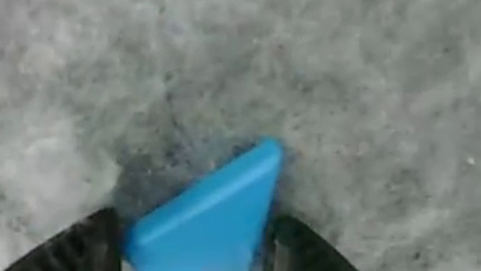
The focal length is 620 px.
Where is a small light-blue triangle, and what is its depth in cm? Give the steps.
Pixel: (205, 238)
Endpoints: (134, 223), (255, 256)
Span in pixels = √((255 − 134)² + (256 − 223)²) = 125 px
Physical span ≈ 2.3 cm
Distance from the camera = focal length × physical span / span in pixels = 620 × 2.3 / 125 = 11.4 cm
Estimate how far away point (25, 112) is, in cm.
10.8
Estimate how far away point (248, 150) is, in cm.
11.1
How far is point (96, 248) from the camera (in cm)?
10.9
